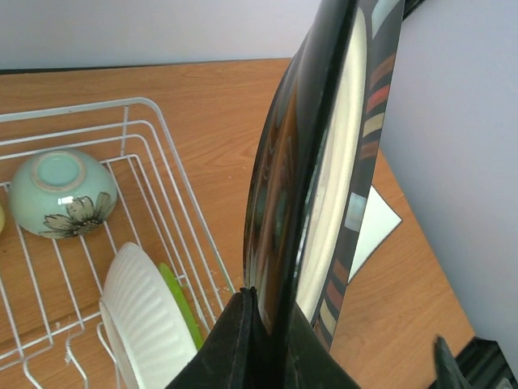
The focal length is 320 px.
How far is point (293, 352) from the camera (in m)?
0.059
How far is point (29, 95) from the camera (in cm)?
43.3
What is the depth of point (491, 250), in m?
0.646
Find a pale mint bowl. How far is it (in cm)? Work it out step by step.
Location: (61, 190)
Endpoints: (56, 151), (68, 237)
Apparent size = √((68 - 56)² + (237 - 151)²) = 87 px
Real size ≈ 10.3 cm
Distance from the camera = focal length × real size / apparent size = 320 × 10.3 / 87 = 37.9 cm
